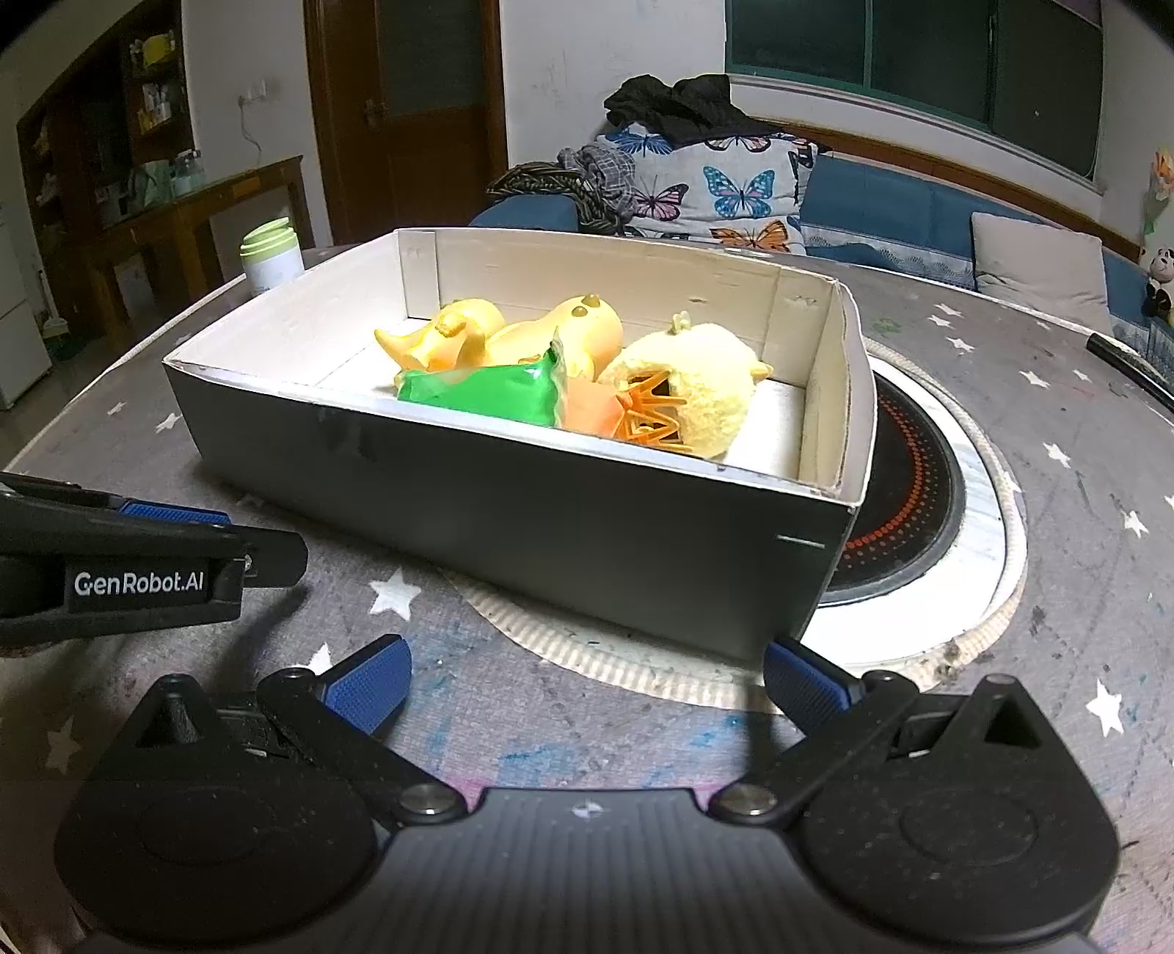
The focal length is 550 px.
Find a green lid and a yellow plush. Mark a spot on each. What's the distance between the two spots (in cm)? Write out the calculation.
Green lid: at (275, 236), depth ≈ 41.8 cm
Yellow plush: at (711, 372), depth ≈ 19.5 cm
Difference in the image plane ≈ 40.8 cm
Depth difference = 41.8 - 19.5 = 22.3 cm
Total distance = sqrt(difference in the image plane^2 + depth difference^2) = sqrt(40.8^2 + 22.3^2) = 46.5 cm
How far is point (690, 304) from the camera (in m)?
0.28
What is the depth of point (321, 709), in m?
0.07
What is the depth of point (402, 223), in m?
2.08
